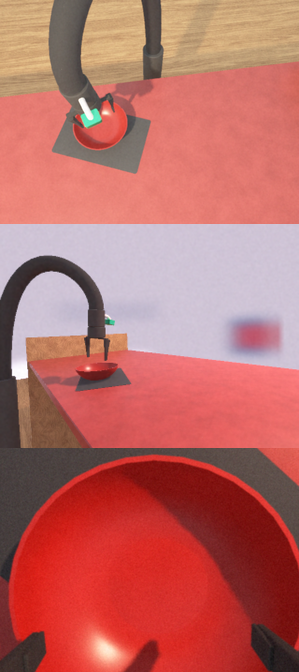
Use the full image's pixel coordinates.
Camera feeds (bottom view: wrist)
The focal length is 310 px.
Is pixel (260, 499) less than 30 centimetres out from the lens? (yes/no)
Yes
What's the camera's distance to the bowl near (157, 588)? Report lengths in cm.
24.0
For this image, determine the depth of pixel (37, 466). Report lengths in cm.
23.1
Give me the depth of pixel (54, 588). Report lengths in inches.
8.8
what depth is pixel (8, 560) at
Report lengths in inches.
9.8
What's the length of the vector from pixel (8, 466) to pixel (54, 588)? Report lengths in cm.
9.8
